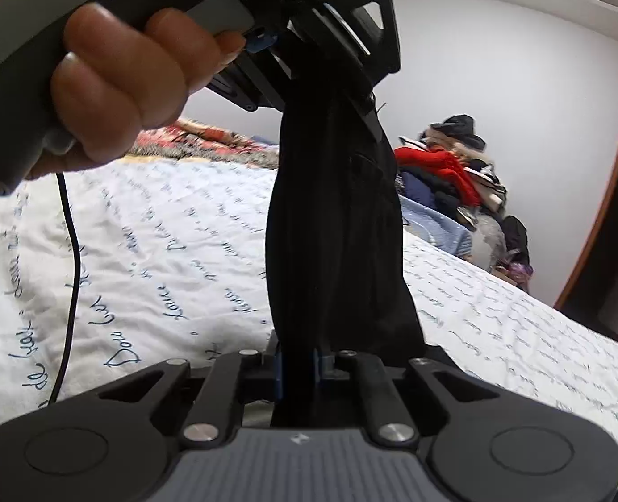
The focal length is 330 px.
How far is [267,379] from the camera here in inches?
3.48

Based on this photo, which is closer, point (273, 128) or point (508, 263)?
point (508, 263)

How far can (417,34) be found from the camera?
8.922 feet

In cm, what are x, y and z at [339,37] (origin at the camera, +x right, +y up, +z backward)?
(1.5, 10.0, -13.3)

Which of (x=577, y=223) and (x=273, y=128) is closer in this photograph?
(x=577, y=223)

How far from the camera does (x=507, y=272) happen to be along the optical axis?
2.158 m

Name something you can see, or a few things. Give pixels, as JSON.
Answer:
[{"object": "black cable", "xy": [77, 262]}, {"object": "black pants", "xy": [335, 222]}]

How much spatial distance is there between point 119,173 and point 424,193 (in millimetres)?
1945

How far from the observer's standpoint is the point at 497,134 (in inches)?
94.84

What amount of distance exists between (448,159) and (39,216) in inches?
89.66

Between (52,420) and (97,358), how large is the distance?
14.7cm

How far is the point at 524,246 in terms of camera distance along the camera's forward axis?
2.195 metres

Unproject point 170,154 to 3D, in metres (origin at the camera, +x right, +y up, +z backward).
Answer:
(-0.459, 0.326, -1.015)

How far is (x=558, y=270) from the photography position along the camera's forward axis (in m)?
2.183

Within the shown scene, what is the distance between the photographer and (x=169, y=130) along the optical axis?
4.362ft

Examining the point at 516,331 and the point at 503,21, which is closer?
the point at 516,331

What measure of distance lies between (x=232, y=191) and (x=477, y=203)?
211.7 cm

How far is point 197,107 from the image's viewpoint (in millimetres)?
2249
